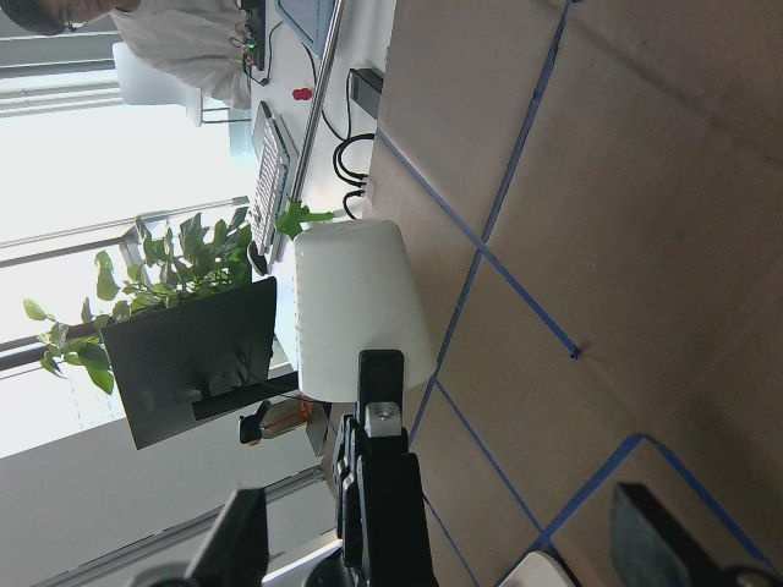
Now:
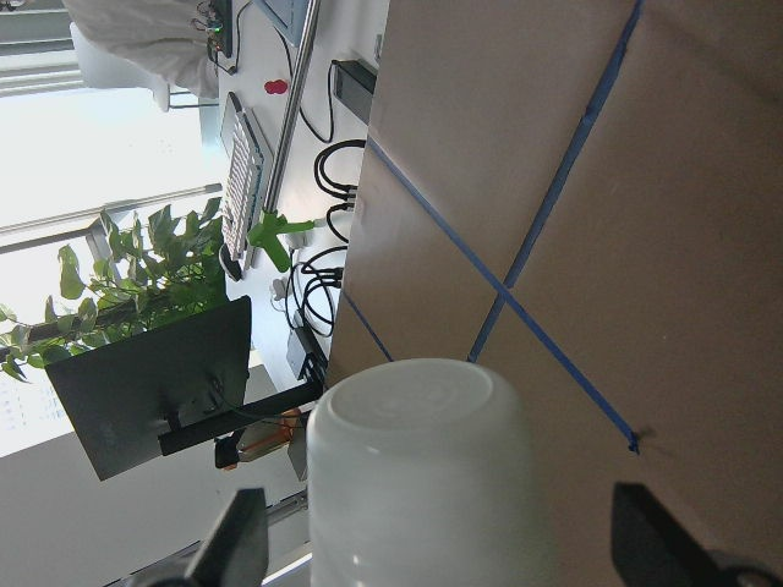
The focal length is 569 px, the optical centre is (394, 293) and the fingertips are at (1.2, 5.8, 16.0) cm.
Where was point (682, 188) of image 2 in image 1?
[598, 149]
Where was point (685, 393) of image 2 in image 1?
[608, 308]
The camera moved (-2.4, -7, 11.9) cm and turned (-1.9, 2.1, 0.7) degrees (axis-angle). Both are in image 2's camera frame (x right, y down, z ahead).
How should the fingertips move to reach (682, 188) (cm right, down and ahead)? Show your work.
In image 1: (598, 149)
Lens distortion: small
With the camera's turn undone = (598, 149) rotated by (1.9, -2.1, -0.7) degrees = (575, 128)
Parallax in x = 575 - 682 = -107 px
Pixels from centre = 575 - 394 = 181 px
Depth = (focal length × move right - pixels from centre × move ahead) / parallax = (569 × (-2.4) - 181 × 11.9) / (-107) = (-1365.6 - 2153.9) / (-107) = -3519.5 / (-107) = 32.9 cm
Right of the camera = (x - centre x) × depth / focal length = (682 - 394) × 32.9 / 569 = 16.7 cm
Down from the camera = (y - centre y) × depth / focal length = (188 - 293) × 32.9 / 569 = -6.1 cm
From the fingertips = (right, down, depth) - fingertips = (16.7, -6.1, 32.9) - (1.2, 5.8, 16.0) = (15.5, -11.9, 16.9) cm
Would the fingertips close on that exact spot? no
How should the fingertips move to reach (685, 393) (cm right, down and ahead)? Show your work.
In image 1: (608, 308)
Lens distortion: small
With the camera's turn undone = (608, 308) rotated by (1.9, -2.1, -0.7) degrees = (585, 287)
Parallax in y = 287 - 393 = -106 px
Pixels from centre = 287 - 293 = -6 px
Depth = (focal length × move down - pixels from centre × move ahead) / parallax = (569 × (-7) - (-6) × 11.9) / (-106) = (-3983 - (-71.4)) / (-106) = -3911.6 / (-106) = 36.9 cm
Right of the camera = (x - centre x) × depth / focal length = (685 - 394) × 36.9 / 569 = 18.9 cm
Down from the camera = (y - centre y) × depth / focal length = (393 - 293) × 36.9 / 569 = 6.5 cm
From the fingertips = (right, down, depth) - fingertips = (18.9, 6.5, 36.9) - (1.2, 5.8, 16.0) = (17.7, 0.7, 20.9) cm
Would the fingertips close on that exact spot? no
